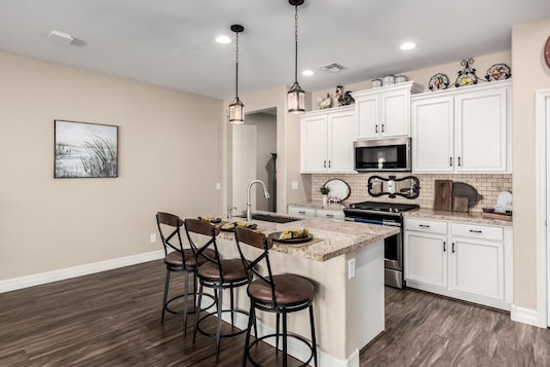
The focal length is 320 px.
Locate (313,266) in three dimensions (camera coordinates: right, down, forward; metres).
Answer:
(0.28, 0.61, 2.39)

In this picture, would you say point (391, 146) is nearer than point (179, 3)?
No

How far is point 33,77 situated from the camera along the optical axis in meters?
4.00

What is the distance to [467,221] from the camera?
334cm

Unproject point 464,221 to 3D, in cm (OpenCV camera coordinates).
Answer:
(200, 40, 336)

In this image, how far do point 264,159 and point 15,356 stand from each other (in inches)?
211

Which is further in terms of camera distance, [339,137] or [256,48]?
[339,137]

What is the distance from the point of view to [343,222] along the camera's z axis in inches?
117

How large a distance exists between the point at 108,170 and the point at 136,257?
1366 millimetres

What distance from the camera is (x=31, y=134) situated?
13.2 feet

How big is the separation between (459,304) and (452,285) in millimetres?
200

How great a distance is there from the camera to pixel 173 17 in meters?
2.83

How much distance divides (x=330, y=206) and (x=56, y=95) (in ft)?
12.9

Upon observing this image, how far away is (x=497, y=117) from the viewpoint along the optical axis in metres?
3.35

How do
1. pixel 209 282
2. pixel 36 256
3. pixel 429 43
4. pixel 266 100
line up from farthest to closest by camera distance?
pixel 266 100 > pixel 36 256 > pixel 429 43 > pixel 209 282

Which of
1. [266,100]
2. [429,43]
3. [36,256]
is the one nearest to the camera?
[429,43]

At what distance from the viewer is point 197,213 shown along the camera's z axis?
5.77m

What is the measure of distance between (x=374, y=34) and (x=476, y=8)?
0.87 meters

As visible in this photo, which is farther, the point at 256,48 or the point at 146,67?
the point at 146,67

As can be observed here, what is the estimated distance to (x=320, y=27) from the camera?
117 inches

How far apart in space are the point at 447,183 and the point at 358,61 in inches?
73.8

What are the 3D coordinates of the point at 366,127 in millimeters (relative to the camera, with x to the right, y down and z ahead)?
(1253, -760, 4359)

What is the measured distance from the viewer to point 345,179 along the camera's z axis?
5063 mm
